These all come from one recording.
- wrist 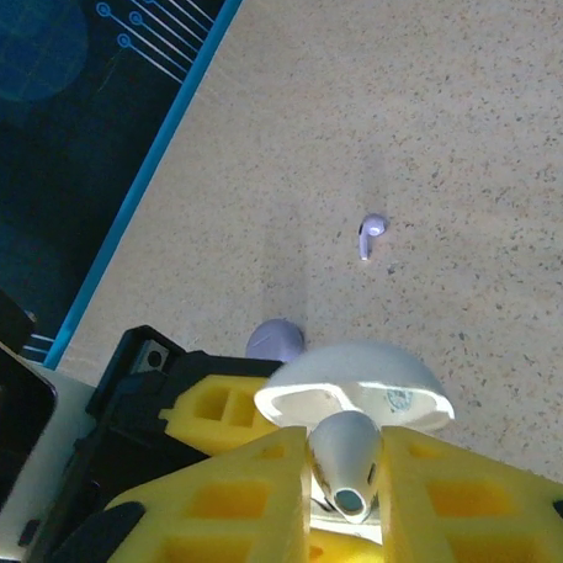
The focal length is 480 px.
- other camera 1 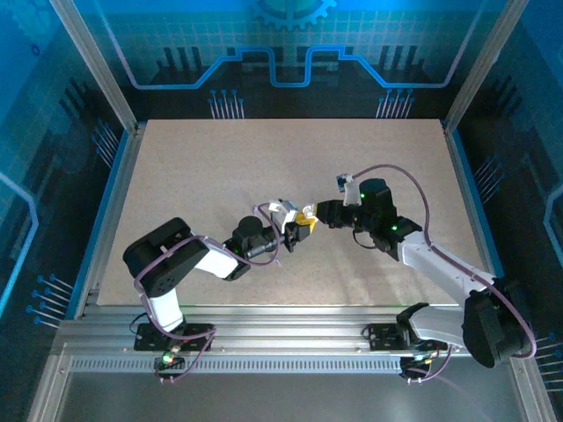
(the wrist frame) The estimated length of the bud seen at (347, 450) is 1.7 centimetres.
